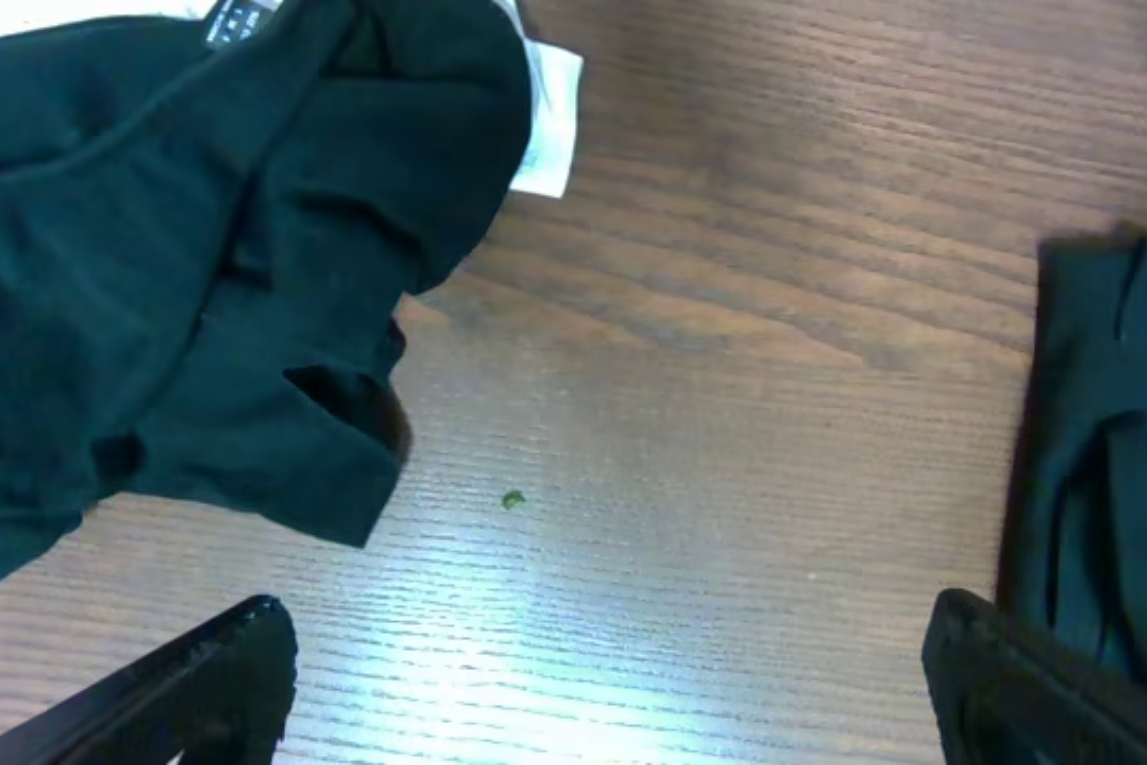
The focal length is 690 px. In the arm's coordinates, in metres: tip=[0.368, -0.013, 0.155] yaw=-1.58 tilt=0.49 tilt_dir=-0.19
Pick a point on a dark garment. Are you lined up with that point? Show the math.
Dark garment: pixel (192, 202)
Going straight down, the gripper lands at: (548, 485)
Offset right in the image ≈ -0.109 m
Offset up in the image ≈ 0.088 m
Image right, in the arm's axes = (cos(yaw), sin(yaw)) = (cos(-1.58), sin(-1.58)) = (-0.009, -1.000)
Image up, in the arm's axes = (-sin(yaw), cos(yaw)) = (1.000, -0.009)
Move = offset right × image right + offset up × image up = -0.109 × (-0.009, -1.000) + 0.088 × (1.000, -0.009) = (0.089, 0.108) m
New position = tip + move = (0.368, -0.013) + (0.089, 0.108) = (0.457, 0.095) m
Length of the move = √(0.089² + 0.108²) = 0.140 m
Lined up (within 0.02 m)? 0.140 ≥ 0.02, so no
